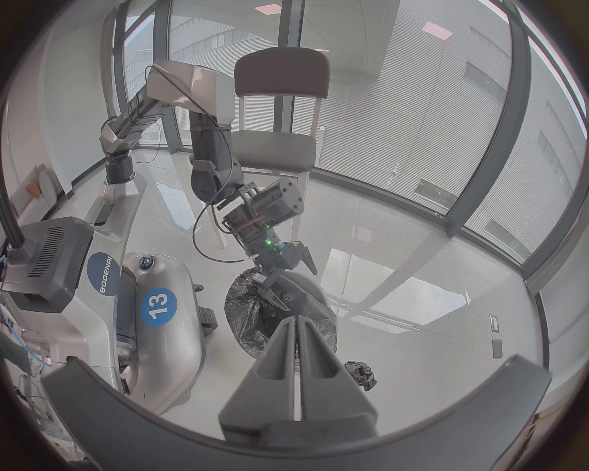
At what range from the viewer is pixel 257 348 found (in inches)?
10.95

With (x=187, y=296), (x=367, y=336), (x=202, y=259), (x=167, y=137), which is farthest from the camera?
(x=167, y=137)

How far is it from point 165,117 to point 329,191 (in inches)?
74.68

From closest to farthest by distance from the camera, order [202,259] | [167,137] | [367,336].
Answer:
[367,336], [202,259], [167,137]

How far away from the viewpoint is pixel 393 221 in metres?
0.953

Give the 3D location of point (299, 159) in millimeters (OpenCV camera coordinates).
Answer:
(16, -199, 391)

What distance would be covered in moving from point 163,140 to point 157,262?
207.4 cm

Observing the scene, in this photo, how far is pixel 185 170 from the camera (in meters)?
1.181

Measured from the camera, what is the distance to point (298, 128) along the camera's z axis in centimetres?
106.4

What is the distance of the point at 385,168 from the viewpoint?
1.006 metres

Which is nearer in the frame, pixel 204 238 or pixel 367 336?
pixel 367 336

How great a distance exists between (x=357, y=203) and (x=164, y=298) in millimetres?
1109

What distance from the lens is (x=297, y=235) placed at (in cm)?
59.1

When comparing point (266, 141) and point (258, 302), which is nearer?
point (258, 302)

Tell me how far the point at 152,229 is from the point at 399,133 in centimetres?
164.4

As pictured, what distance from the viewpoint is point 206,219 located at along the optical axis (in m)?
0.827

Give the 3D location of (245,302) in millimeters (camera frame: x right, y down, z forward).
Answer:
(-107, 148, 329)

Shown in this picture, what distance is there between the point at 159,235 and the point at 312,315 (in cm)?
88.3

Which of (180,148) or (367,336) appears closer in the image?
(367,336)

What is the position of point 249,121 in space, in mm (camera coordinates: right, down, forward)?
(-342, -902, 1064)

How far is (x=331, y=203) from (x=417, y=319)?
2.631 ft

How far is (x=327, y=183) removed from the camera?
3.842 ft

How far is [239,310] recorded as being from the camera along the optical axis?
314 millimetres
